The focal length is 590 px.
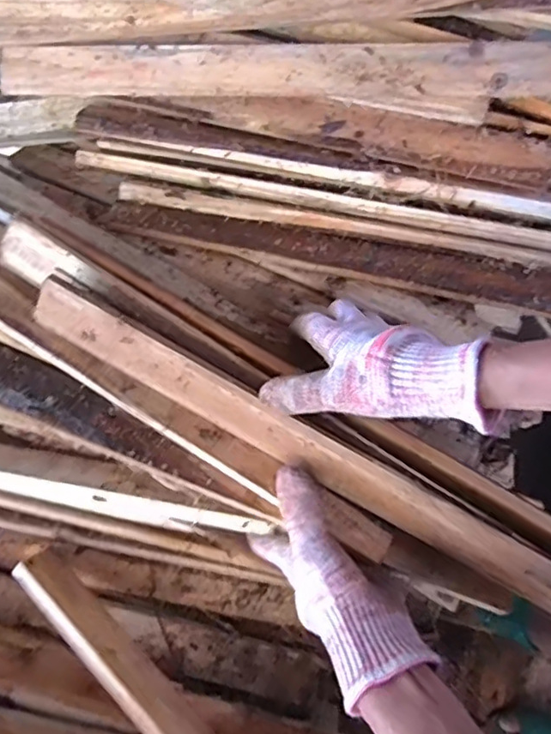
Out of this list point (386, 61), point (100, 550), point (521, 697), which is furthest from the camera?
point (521, 697)

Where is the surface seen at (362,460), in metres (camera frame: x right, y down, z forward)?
(0.061, 0.065, 0.439)

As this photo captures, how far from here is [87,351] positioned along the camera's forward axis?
449 millimetres

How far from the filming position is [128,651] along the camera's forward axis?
50.6 cm

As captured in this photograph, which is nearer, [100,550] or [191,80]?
[191,80]

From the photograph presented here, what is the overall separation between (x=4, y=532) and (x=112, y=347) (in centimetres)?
22.0

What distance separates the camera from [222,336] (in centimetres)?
46.6

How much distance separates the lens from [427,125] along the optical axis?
513mm

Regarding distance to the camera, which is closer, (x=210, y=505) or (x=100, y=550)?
(x=210, y=505)

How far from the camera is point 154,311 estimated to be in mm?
449

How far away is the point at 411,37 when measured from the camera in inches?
20.11

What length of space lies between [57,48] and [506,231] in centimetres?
42.8

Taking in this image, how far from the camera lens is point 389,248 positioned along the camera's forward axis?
0.530 m

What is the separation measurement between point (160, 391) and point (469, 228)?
1.007 ft

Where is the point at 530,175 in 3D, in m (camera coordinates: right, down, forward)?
(0.223, -0.169, 0.520)

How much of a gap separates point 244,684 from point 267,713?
30 mm

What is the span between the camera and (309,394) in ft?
1.371

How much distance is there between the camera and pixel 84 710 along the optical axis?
19.99 inches

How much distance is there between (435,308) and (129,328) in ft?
0.878

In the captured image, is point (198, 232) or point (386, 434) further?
point (198, 232)

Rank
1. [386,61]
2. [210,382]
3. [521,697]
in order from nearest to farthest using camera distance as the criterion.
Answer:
[210,382], [386,61], [521,697]

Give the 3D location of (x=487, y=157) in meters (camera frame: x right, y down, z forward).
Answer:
(0.187, -0.186, 0.520)

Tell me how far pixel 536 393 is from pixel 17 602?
46.9 centimetres
